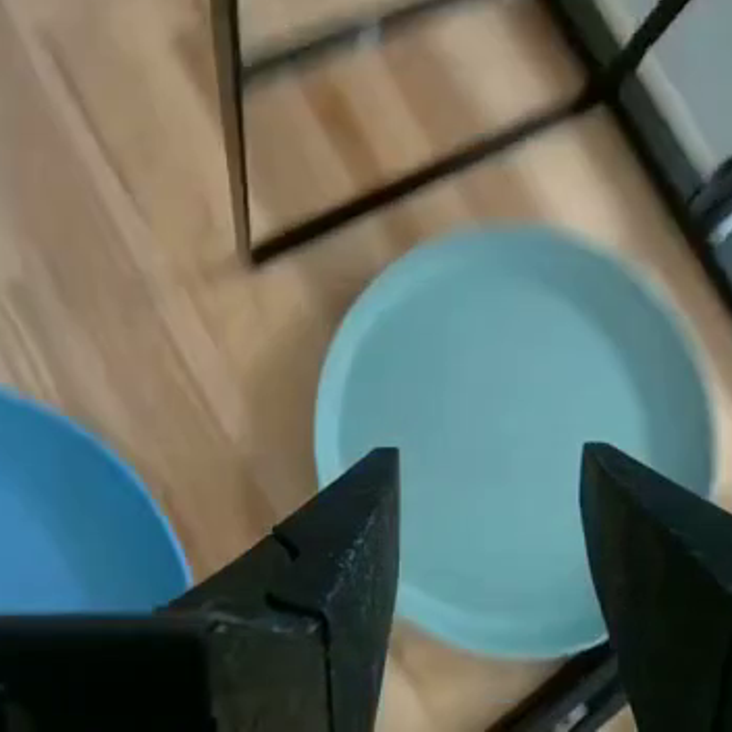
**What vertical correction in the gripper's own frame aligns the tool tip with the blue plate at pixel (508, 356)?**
down 55 mm

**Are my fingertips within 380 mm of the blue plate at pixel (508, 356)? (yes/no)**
yes

